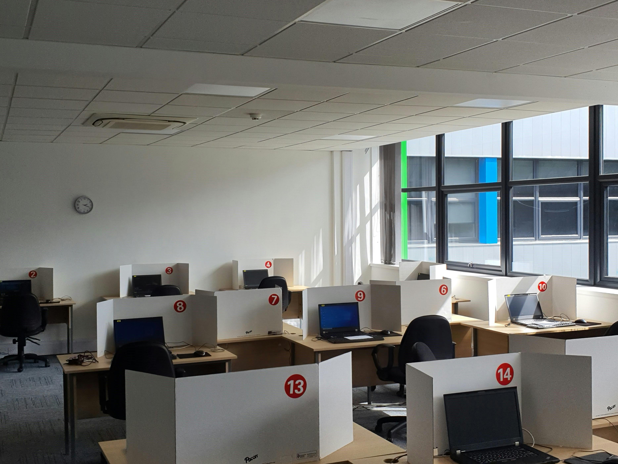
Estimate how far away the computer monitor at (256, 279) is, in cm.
885.9
